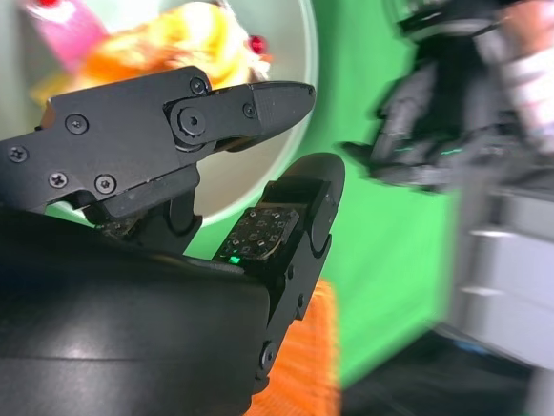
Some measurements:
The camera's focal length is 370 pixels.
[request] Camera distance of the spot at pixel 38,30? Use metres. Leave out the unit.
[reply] 0.214
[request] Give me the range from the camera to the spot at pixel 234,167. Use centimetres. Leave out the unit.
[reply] 27.5
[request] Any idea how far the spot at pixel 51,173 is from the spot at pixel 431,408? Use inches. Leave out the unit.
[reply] 39.2
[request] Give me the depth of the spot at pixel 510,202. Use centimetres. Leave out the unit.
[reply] 228.3
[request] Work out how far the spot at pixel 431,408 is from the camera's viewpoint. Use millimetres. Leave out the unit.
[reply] 859
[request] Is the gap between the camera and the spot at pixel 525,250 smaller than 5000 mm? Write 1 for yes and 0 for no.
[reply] 1
